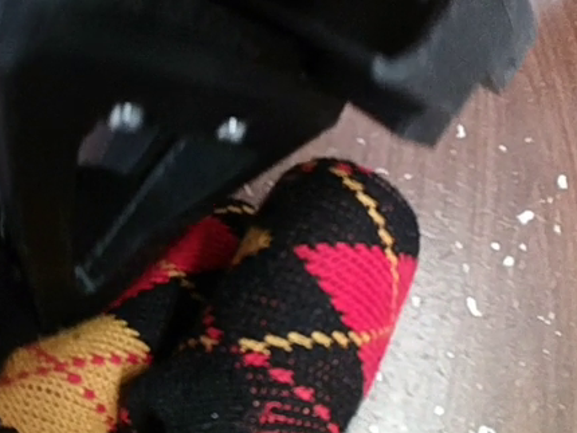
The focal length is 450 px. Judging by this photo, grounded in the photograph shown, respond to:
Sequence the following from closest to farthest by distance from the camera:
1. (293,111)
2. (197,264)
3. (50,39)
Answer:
(50,39)
(293,111)
(197,264)

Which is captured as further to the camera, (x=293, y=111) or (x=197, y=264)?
(x=197, y=264)

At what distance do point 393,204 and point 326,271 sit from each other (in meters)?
0.022

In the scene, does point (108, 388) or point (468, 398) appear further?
point (468, 398)

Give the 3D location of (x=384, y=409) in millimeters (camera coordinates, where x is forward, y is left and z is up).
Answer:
(117, -27, -54)

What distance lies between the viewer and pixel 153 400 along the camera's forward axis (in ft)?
0.224

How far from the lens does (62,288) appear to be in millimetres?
77

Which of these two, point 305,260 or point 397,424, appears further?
point 397,424

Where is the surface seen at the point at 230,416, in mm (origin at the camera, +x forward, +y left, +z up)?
(62, 9, -30)

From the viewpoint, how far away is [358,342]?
79 millimetres

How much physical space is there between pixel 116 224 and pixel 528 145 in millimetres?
163

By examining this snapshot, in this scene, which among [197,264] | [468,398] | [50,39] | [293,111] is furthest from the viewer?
[468,398]

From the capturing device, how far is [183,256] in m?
0.097

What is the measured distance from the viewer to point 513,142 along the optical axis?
17.0cm

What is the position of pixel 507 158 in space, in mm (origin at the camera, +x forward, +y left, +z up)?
(165, -88, 23)

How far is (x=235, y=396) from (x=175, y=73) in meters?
0.047

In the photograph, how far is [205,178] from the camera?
87mm

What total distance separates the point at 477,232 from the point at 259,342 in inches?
4.09

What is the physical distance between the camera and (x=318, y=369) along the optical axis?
0.236ft

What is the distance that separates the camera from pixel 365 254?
8.3 centimetres

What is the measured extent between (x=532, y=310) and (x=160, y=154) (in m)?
0.130

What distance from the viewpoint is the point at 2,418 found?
6.6 cm
